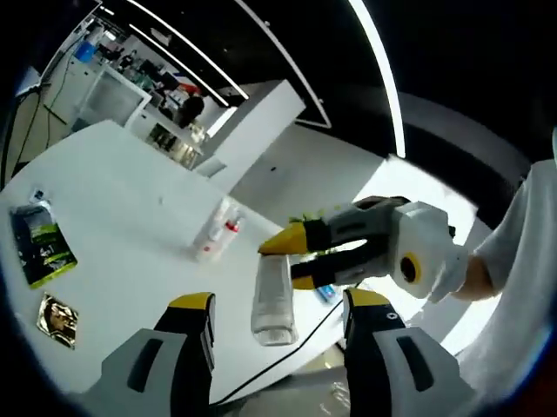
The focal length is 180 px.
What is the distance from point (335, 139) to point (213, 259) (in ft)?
11.049

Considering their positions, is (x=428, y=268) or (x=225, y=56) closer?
(x=428, y=268)

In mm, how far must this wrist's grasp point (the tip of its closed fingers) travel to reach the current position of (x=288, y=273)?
19

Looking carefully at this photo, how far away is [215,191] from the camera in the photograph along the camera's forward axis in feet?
3.775

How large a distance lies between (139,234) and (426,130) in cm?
292.3

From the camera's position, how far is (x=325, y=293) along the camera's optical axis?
0.879 m

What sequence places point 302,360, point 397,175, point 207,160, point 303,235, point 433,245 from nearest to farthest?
point 433,245 < point 303,235 < point 302,360 < point 207,160 < point 397,175

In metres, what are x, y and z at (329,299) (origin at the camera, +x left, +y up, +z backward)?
(-0.243, -0.472, -0.853)

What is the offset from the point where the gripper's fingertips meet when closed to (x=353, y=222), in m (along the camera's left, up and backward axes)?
(-0.066, 0.037, -0.031)

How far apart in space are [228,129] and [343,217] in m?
3.006

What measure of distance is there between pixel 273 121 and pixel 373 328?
3.219 metres

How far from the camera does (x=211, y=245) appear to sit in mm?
428

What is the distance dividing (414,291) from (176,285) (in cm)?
38.7

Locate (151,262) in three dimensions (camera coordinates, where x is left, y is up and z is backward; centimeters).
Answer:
(26.8, -11.3, -29.9)

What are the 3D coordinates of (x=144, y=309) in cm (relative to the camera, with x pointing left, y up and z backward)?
(22.1, -16.2, -19.9)

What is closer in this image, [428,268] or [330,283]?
[428,268]

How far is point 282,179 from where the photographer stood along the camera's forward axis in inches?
136.38

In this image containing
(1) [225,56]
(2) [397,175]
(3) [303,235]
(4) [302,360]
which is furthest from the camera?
(1) [225,56]

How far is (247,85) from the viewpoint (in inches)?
155.39

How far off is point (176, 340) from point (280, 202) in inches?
127.18

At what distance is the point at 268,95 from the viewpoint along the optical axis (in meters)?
2.573

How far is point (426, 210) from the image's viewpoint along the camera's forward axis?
113 millimetres

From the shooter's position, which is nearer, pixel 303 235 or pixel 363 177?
pixel 303 235

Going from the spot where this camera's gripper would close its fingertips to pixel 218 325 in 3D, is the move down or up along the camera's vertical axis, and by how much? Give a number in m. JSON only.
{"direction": "down", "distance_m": 0.183}

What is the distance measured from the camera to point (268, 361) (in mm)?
284

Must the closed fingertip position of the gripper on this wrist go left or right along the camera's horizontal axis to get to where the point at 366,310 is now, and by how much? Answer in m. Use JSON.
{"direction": "right", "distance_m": 0.048}

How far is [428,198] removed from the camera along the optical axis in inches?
80.43
